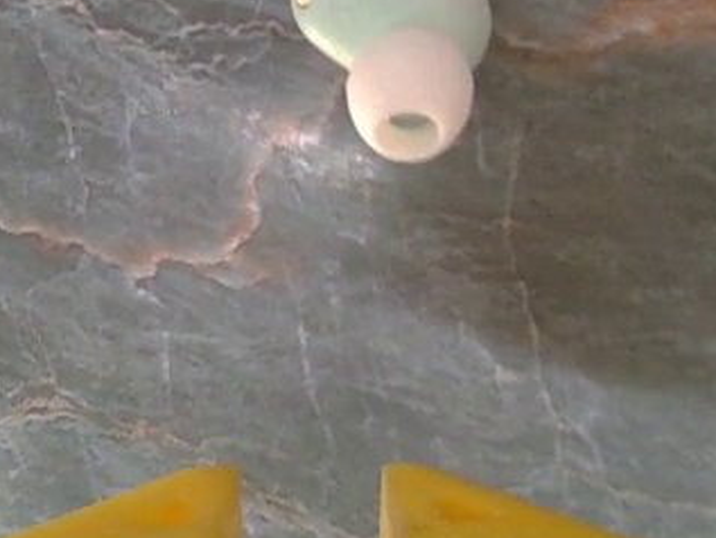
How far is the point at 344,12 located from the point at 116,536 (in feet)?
0.178

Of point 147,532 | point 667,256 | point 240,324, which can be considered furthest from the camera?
point 240,324

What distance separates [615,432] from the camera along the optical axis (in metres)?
0.113

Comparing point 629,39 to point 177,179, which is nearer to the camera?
point 629,39

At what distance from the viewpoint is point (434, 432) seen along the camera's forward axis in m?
0.122

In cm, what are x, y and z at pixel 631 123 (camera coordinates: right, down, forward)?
(2.9, -1.6, 9.5)

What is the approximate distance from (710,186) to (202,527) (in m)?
0.062

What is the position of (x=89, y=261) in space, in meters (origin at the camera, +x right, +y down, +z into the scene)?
(-0.040, -0.001, 0.130)

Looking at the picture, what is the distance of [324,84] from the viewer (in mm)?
105

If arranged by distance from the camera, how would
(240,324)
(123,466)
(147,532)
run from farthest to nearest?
(123,466), (240,324), (147,532)

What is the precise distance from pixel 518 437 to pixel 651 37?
0.054 m

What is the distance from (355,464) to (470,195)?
0.046m

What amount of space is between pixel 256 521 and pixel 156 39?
76 millimetres

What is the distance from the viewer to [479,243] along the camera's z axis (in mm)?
107

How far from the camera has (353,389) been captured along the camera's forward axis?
0.406 feet

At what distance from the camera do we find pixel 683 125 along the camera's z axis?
0.093 m

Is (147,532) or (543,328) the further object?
(543,328)

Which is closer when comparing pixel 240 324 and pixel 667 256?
pixel 667 256

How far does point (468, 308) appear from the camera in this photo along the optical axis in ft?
0.367

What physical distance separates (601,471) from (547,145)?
0.044 metres

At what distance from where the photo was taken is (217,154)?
0.374 ft

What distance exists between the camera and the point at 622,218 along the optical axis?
0.100 metres

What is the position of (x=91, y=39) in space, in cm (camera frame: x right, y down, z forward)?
(-3.5, -3.0, 11.3)
